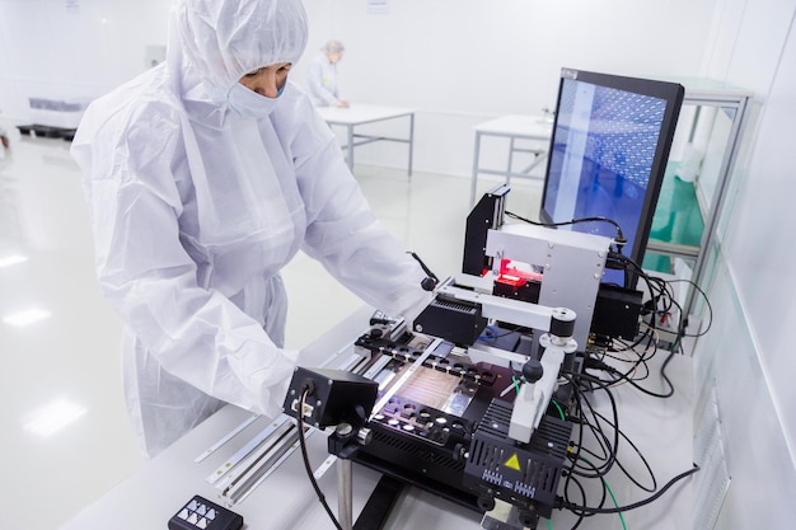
Guess how far the face mask is from the lens. Tell me briefly.
The z-distance from the camera to the face mask is 1.25 m.
Say the depth of the computer monitor. Tell me briefly.
The z-distance from the camera to the computer monitor is 1.52 m.
